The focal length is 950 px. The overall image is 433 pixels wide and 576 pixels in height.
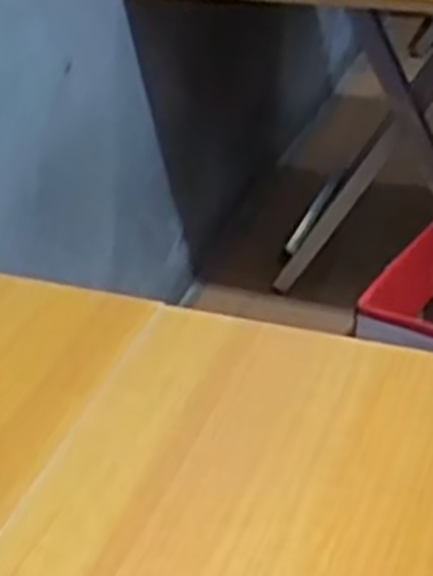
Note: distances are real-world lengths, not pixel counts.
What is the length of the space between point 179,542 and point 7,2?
60.2cm

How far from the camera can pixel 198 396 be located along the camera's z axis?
487 mm

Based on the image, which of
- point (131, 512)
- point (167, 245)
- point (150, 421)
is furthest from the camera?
point (167, 245)

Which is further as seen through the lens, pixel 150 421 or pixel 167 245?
pixel 167 245

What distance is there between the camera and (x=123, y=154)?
1160mm

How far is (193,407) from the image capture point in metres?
0.48

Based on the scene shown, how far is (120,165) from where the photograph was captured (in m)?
1.15

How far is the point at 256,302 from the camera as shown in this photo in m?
1.39

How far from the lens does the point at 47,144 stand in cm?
97.9

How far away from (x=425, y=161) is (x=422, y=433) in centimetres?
91.2

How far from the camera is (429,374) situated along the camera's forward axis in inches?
19.43

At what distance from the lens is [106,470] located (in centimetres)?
44.6

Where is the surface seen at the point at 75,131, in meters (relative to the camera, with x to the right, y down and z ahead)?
(-0.151, -0.164, 1.038)

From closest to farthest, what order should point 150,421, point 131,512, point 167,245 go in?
point 131,512
point 150,421
point 167,245

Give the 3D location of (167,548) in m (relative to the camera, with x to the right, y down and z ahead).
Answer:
(-0.021, 0.112, 0.398)

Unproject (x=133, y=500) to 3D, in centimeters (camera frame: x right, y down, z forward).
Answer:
(-3.8, 9.8, 42.9)

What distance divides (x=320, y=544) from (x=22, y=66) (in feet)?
2.07

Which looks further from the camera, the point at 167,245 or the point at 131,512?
the point at 167,245

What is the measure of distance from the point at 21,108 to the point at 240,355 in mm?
492

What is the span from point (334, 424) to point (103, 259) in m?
0.69

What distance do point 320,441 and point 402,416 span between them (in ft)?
0.15

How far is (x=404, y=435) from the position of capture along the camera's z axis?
45.9cm
